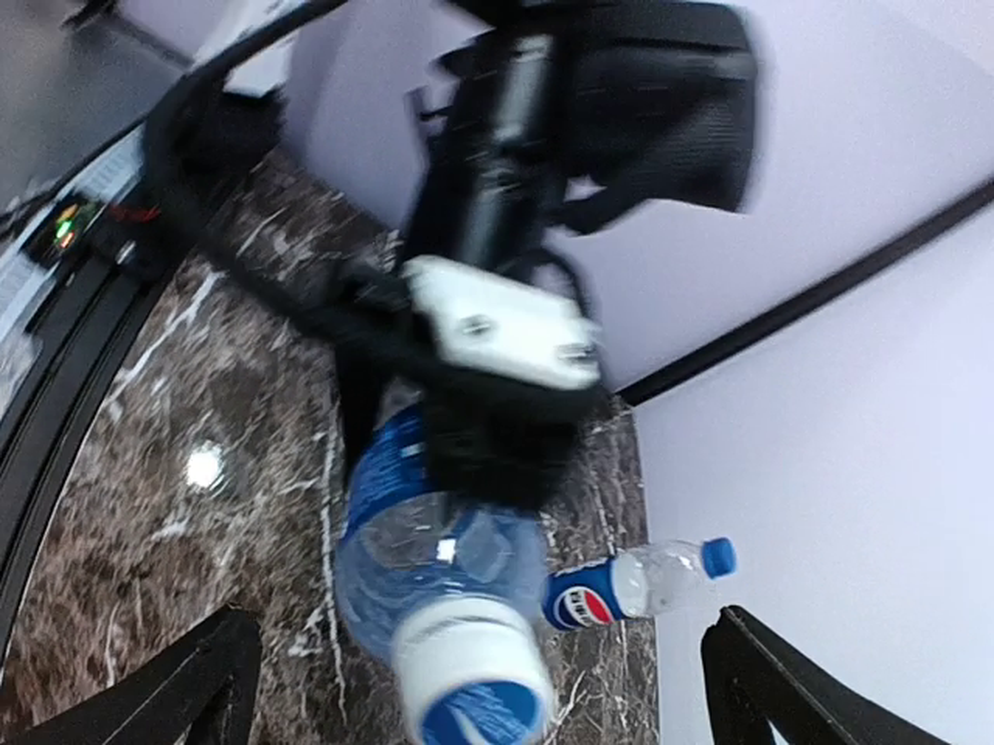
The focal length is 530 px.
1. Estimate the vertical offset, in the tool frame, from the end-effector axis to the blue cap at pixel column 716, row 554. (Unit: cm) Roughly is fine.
19 cm down
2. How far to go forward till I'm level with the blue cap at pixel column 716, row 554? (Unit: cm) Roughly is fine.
About 20 cm
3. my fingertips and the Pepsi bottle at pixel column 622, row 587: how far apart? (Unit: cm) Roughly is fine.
About 34 cm
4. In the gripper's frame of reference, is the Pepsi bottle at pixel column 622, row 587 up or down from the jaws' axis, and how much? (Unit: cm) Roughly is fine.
24 cm down
